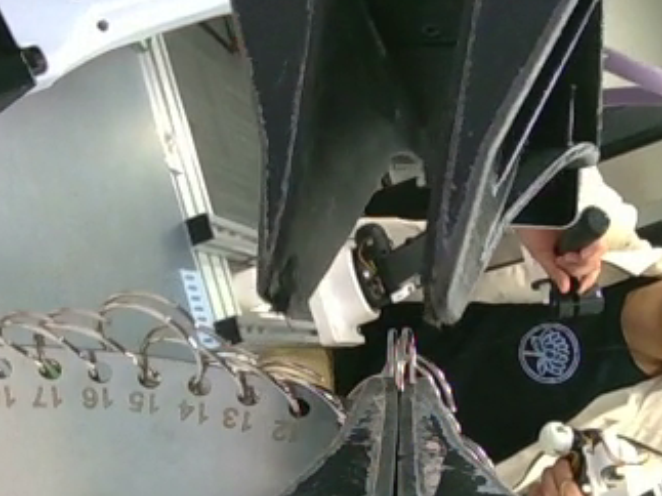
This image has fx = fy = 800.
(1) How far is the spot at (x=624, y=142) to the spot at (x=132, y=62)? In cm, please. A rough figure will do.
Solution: About 295 centimeters
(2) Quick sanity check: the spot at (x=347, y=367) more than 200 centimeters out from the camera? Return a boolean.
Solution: False
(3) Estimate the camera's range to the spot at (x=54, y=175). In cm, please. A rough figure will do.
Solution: About 65 centimeters
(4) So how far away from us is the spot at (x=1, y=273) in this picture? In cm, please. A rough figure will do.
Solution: About 55 centimeters
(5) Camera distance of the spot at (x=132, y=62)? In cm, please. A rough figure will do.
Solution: About 86 centimeters
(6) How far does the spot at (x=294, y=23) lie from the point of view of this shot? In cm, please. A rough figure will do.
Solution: About 15 centimeters
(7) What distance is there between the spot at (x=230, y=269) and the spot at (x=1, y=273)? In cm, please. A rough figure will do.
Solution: About 36 centimeters
